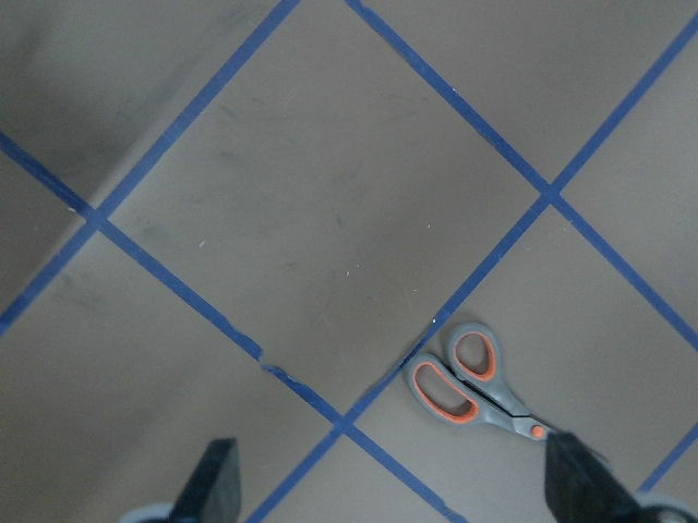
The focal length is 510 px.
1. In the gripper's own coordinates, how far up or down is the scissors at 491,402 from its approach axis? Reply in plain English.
The TCP, moving up or down in the tool frame to center on the scissors at 491,402, needs to go 3.0 inches down.
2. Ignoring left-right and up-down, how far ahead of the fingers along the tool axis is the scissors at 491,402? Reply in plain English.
The forward distance from the fingertips along the tool axis to the scissors at 491,402 is 9.1 inches.
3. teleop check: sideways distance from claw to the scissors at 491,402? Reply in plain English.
Measured left/right from the fingertips, the scissors at 491,402 sit 3.8 inches right.
